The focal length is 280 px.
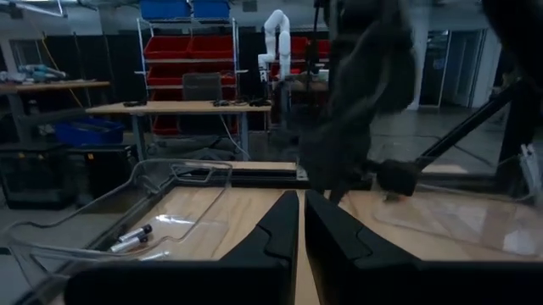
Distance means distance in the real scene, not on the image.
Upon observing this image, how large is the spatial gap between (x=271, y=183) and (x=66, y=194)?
2462 millimetres

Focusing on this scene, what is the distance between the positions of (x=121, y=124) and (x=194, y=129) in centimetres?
82.9

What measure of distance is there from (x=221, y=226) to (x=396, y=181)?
11.70 inches

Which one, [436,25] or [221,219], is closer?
[221,219]

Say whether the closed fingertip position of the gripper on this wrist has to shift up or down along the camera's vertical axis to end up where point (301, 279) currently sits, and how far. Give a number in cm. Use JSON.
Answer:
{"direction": "down", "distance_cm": 13.8}

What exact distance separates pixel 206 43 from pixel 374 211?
352.2 cm

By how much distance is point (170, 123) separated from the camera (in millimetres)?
3431

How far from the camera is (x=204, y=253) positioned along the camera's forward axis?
0.396m

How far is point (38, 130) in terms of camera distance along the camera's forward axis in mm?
2872

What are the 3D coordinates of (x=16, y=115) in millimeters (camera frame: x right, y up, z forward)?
(-2503, 385, 2652)

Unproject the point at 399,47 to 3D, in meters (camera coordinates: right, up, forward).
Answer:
(0.105, 0.090, 0.228)

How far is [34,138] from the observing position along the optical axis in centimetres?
271.1

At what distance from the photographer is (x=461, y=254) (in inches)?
15.27

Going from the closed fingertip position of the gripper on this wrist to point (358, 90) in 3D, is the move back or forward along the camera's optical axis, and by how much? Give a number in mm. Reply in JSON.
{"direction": "forward", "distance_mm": 133}

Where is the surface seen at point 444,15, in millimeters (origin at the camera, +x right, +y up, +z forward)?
(3045, 2488, 4844)

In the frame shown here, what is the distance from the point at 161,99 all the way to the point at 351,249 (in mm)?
3809

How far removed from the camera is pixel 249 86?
3.543 m

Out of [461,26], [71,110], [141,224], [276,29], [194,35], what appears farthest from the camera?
[461,26]

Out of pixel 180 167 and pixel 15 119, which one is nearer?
pixel 180 167

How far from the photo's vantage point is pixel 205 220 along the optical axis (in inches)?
19.12

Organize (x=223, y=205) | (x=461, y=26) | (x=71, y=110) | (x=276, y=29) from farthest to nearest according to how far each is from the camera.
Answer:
1. (x=461, y=26)
2. (x=71, y=110)
3. (x=276, y=29)
4. (x=223, y=205)

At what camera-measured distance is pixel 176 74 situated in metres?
3.522

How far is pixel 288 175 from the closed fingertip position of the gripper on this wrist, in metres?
0.536

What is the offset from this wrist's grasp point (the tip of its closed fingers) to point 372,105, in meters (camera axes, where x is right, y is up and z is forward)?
(0.077, 0.063, 0.132)

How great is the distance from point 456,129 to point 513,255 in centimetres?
26.4

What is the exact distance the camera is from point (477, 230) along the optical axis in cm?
44.6

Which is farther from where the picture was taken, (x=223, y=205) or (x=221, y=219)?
(x=223, y=205)
